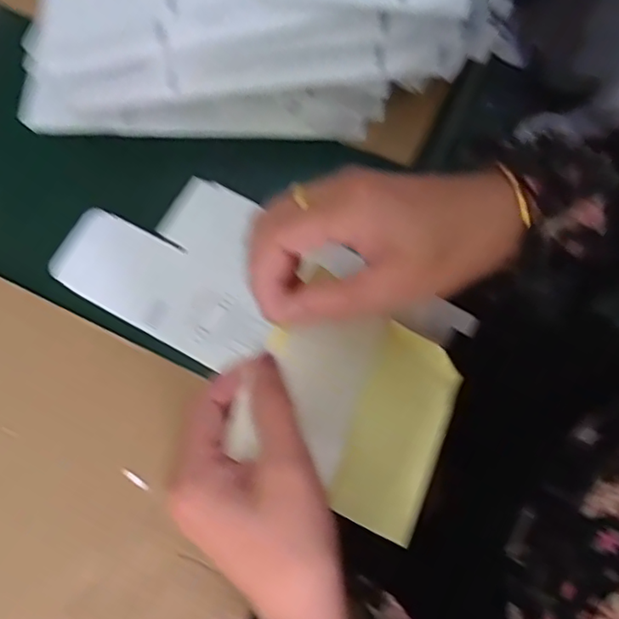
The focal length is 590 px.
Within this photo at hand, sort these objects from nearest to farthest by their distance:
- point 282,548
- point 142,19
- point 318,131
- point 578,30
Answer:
point 282,548
point 142,19
point 318,131
point 578,30

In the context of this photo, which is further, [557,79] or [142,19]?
[557,79]

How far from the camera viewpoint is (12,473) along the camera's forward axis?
388 millimetres

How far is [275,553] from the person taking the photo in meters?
0.267

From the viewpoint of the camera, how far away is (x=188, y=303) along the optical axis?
41.3 centimetres

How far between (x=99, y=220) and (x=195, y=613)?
27.5 centimetres

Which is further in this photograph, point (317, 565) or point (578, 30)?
point (578, 30)

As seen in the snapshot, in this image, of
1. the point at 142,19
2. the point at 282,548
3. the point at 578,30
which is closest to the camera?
the point at 282,548

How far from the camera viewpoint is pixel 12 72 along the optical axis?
1.548 ft

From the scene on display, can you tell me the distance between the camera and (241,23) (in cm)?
37.4

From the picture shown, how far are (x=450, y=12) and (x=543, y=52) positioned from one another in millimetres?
1019

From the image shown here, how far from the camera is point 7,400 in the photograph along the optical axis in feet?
1.322

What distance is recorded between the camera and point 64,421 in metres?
0.394

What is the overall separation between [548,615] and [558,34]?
3.861 ft

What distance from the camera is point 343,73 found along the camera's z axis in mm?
395

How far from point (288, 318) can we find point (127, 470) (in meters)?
0.162

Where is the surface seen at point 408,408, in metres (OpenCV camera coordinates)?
(0.058, 0.058, 0.346)

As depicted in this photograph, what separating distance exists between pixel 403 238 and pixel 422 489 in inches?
5.92

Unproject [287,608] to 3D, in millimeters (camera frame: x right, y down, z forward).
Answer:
(-10, 136, 267)

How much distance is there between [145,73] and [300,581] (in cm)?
33.5

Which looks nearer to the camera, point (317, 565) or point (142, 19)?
point (317, 565)

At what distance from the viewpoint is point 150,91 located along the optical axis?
0.418m

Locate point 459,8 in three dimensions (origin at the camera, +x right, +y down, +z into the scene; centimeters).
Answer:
(8.7, -17.5, 34.1)
